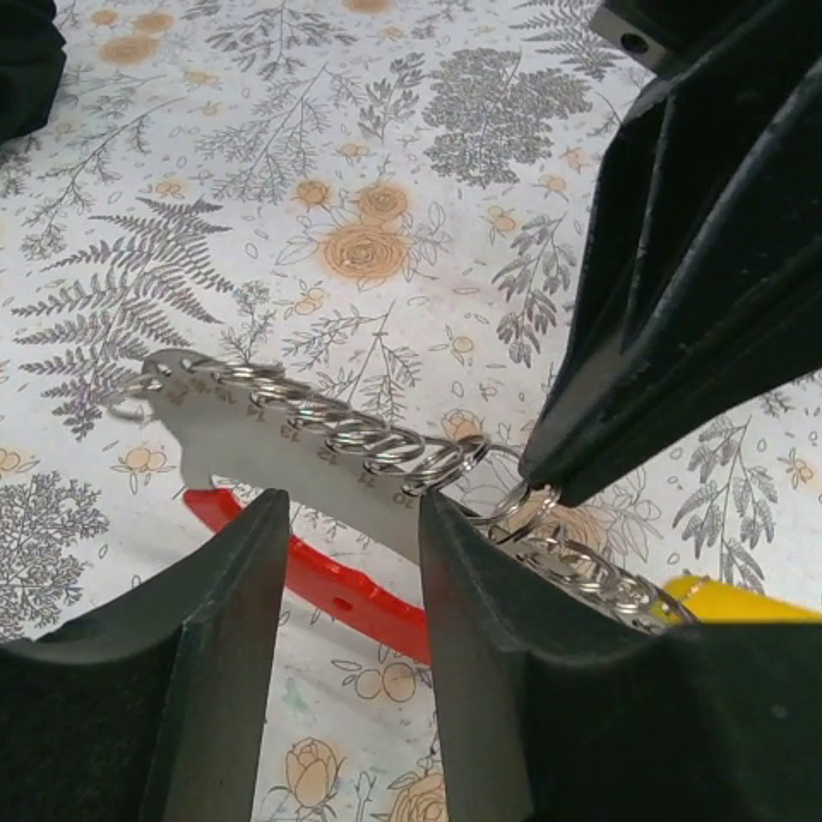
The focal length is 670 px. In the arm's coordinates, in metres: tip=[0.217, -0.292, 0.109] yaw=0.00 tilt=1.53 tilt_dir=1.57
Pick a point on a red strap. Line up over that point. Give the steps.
Red strap: at (326, 583)
Where the gripper would land: (351, 599)
Error right in the picture ~ -0.007 m
Error up in the picture ~ 0.003 m
Picture right, in the arm's axes = (cos(yaw), sin(yaw)) = (cos(0.00), sin(0.00)) = (1.000, 0.000)
Picture up, in the arm's axes = (-sin(yaw), cos(yaw)) = (0.000, 1.000)
Move = error right * picture right + error up * picture up = -0.007 * (1.000, 0.000) + 0.003 * (0.000, 1.000) = (-0.007, 0.003) m
Target = tip + move = (0.217, -0.292) + (-0.007, 0.003) = (0.210, -0.289) m
Distance to move = sqrt((-0.007)**2 + 0.003**2) = 0.008 m
Lined up to begin with (within 0.02 m)? 0.008 < 0.02, so yes
